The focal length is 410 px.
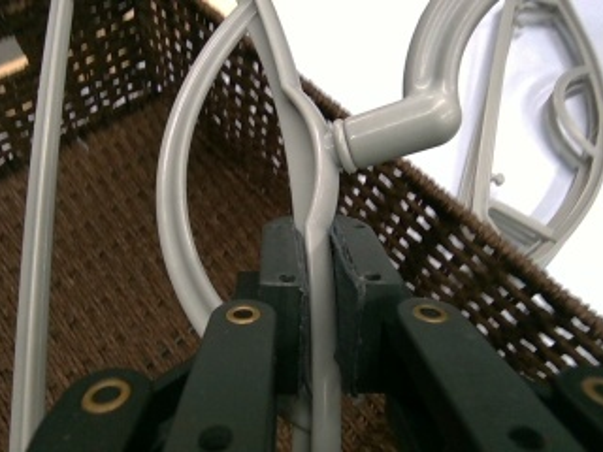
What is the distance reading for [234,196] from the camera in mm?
295

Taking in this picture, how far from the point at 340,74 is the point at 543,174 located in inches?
7.62

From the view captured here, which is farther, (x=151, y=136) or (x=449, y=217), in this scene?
(x=151, y=136)

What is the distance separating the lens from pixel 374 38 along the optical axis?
416 mm

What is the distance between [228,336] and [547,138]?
1.290 feet

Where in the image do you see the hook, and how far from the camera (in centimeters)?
[417, 104], 9.0 centimeters

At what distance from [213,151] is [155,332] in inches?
5.51

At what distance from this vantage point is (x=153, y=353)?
23.8cm

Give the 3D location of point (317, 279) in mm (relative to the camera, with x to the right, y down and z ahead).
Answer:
(3, 12, 93)

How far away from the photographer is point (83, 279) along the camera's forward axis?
0.252 metres

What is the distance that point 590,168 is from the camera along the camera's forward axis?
13.76 inches

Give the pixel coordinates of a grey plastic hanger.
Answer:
(300,142)

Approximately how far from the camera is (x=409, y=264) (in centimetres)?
21.4

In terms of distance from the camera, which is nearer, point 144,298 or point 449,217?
point 449,217

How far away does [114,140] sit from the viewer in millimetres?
306

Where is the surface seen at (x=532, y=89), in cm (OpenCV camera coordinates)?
(21.9, -13.0, 40.4)

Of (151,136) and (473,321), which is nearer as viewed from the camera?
(473,321)

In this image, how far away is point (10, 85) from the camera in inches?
9.80

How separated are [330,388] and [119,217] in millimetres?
234
